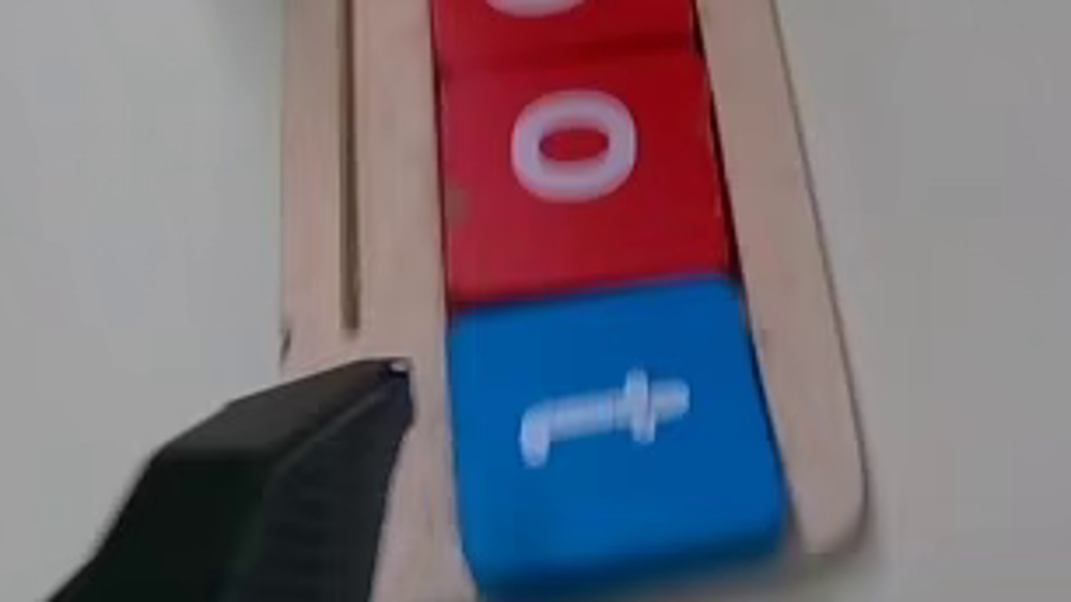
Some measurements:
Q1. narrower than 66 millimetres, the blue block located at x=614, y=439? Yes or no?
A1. yes

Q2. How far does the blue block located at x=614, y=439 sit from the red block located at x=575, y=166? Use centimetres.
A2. 3.2 centimetres

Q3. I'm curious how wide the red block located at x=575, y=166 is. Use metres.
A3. 0.030 metres

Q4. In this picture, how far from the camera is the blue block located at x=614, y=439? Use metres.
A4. 0.137 metres

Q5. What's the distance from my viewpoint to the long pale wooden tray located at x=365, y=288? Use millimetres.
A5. 153 millimetres

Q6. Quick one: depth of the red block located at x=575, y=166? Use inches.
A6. 6.0 inches

